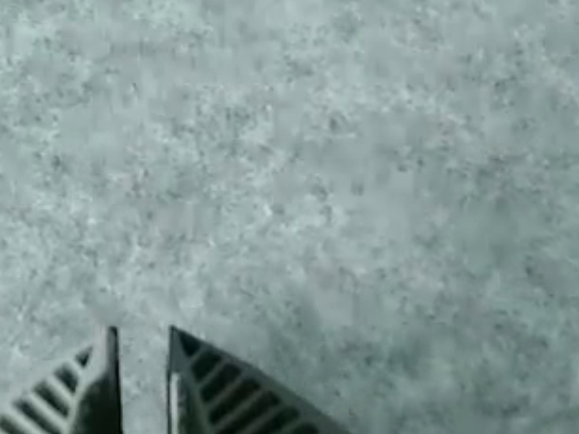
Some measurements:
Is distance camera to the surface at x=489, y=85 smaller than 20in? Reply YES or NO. YES.
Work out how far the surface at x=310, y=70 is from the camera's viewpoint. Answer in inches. 7.1
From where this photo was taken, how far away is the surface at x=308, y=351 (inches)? 6.4
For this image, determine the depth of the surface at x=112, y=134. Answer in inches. 6.7
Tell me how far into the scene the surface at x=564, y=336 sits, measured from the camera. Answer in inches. 6.7
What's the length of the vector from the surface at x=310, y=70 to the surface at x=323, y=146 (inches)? 0.7
